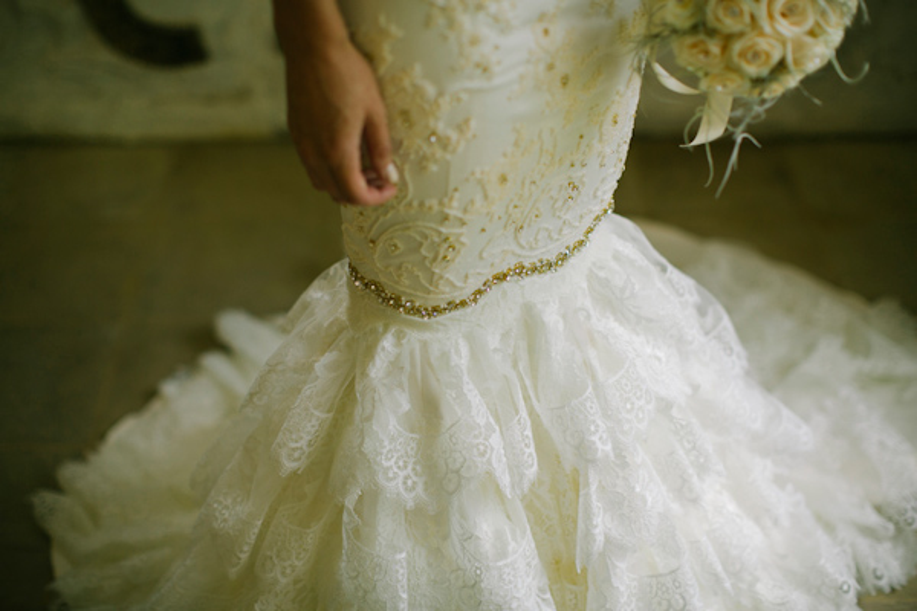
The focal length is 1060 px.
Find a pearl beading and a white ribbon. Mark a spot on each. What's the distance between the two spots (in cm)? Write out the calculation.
Pearl beading: pixel (485, 287), depth ~ 124.7 cm
White ribbon: pixel (709, 109), depth ~ 116.1 cm
Gap in the image plane ~ 31.3 cm
Depth gap = 124.7 - 116.1 = 8.6 cm
Total distance = sqrt(gap in the image plane**2 + depth gap**2) = sqrt(31.3**2 + 8.6**2) = 32.5 cm
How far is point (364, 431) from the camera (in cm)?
123.3
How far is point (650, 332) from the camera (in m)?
1.41
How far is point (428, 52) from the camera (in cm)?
107.3
